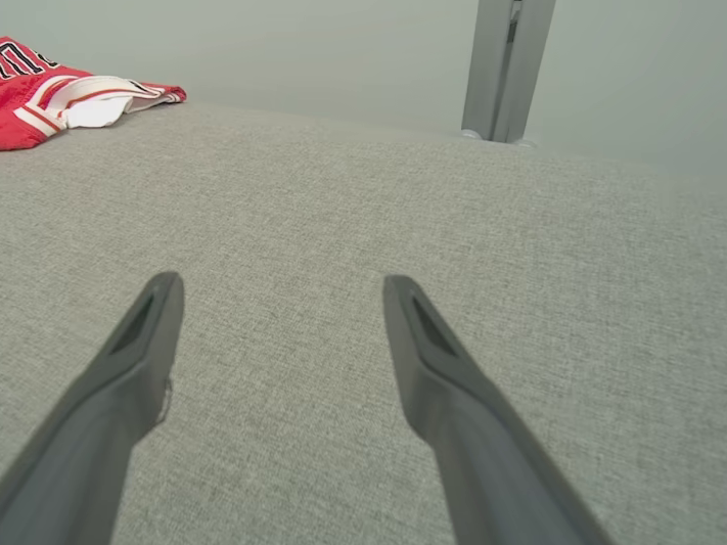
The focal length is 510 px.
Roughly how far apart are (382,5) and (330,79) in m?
0.118

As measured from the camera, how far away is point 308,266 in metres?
0.248

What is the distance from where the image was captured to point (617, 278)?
250 millimetres

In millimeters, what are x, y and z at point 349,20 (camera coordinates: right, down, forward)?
(-17, -319, 630)

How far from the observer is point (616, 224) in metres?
0.288

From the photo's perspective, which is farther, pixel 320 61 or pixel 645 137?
pixel 320 61

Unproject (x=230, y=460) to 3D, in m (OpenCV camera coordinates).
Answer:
(-0.046, 0.066, 0.173)

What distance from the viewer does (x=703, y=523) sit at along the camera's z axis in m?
0.169

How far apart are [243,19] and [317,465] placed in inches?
26.16

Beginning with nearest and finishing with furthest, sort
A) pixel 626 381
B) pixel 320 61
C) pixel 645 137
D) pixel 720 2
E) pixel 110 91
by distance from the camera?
pixel 626 381 < pixel 110 91 < pixel 720 2 < pixel 645 137 < pixel 320 61

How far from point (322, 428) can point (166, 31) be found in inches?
28.99

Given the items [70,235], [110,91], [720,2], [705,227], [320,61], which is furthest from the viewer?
[320,61]

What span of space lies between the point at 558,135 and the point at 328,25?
12.39 inches

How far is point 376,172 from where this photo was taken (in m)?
0.327

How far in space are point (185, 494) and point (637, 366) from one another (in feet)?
0.561

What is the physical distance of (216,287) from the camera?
23.4cm

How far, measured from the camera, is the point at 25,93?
39.9 centimetres

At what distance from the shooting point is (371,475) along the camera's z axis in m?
0.173

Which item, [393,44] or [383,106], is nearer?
[393,44]

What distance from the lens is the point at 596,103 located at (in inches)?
24.16

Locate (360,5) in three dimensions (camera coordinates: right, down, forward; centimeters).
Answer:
(-0.3, -32.9, 61.5)

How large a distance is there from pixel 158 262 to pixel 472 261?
156 millimetres

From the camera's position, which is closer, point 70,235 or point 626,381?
point 626,381
